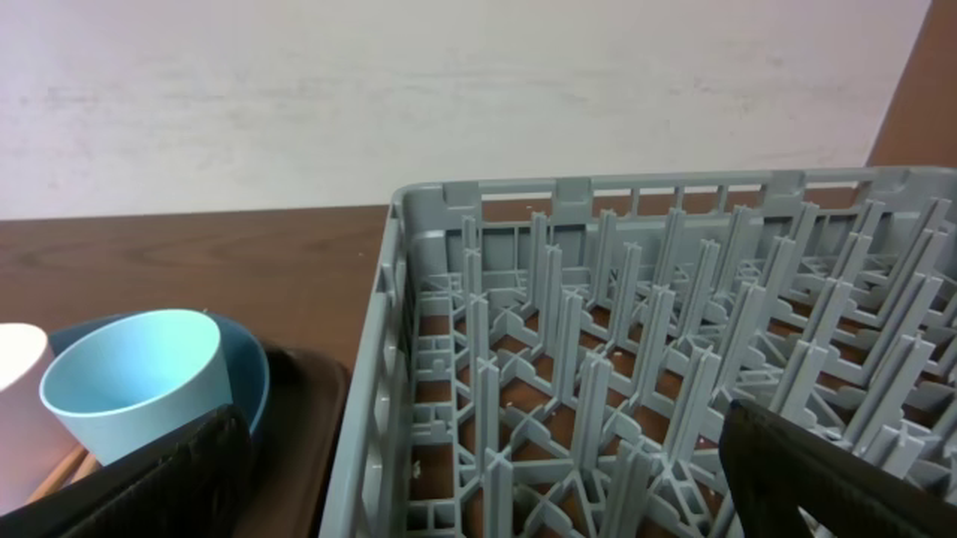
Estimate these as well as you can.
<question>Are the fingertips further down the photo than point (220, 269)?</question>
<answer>yes</answer>
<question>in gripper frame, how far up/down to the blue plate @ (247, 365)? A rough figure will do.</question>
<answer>down: 110 millimeters</answer>
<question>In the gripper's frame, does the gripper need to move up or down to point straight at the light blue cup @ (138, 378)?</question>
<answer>down</answer>
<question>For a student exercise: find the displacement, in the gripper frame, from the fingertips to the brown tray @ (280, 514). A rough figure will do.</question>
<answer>left: 104 millimeters; down: 156 millimeters; forward: 106 millimeters</answer>
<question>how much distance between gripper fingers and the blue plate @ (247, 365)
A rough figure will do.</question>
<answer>251 millimeters</answer>
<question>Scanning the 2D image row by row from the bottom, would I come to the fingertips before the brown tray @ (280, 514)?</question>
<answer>no</answer>
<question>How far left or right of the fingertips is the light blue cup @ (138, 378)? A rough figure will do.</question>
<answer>left: 189 millimeters</answer>
